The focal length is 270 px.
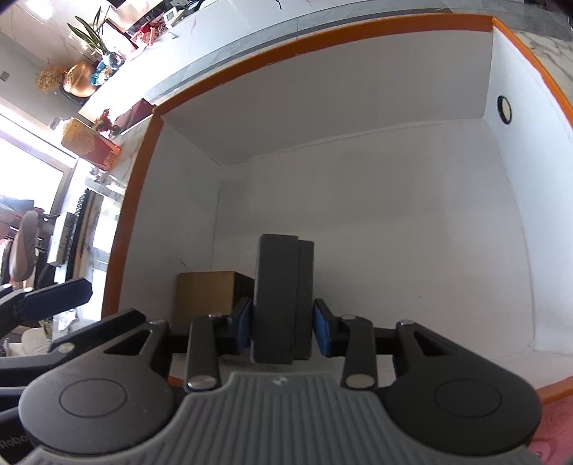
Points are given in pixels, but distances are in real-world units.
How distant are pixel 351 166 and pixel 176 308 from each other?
203 millimetres

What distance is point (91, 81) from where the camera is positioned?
1571 millimetres

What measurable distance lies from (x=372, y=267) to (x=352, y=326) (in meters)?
0.111

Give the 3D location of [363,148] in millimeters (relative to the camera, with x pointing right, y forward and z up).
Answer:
(68, 223, 85)

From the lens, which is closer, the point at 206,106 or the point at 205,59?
the point at 206,106

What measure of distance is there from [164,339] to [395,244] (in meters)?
0.167

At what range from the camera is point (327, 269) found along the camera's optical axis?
0.677ft

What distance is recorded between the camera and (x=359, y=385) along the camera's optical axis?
5.6cm

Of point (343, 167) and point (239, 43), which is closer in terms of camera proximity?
point (343, 167)

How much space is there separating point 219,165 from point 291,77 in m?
0.147

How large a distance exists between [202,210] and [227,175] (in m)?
0.052

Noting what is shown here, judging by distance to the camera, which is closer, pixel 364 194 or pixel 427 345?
pixel 427 345

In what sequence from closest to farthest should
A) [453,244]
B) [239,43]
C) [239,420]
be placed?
[239,420] → [453,244] → [239,43]

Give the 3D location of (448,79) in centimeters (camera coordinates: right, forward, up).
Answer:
(12.6, 15.3, 12.9)

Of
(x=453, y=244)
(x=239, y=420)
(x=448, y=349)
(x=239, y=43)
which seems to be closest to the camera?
(x=239, y=420)

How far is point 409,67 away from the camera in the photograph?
0.500 ft

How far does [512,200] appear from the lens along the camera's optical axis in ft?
0.505

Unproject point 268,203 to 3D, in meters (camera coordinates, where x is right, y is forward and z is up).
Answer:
(-0.018, 0.250, 0.038)

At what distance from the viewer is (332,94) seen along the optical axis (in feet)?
0.625

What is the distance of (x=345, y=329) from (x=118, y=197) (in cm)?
49.2

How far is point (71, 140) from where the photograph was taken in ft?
1.302

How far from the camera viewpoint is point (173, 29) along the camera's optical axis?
3.886ft

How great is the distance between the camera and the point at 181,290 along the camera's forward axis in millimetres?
227
